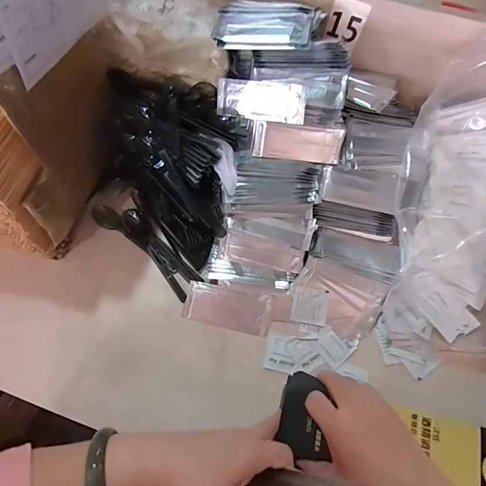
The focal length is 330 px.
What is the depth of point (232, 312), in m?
0.467
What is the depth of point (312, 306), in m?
0.469
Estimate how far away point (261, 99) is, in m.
0.450
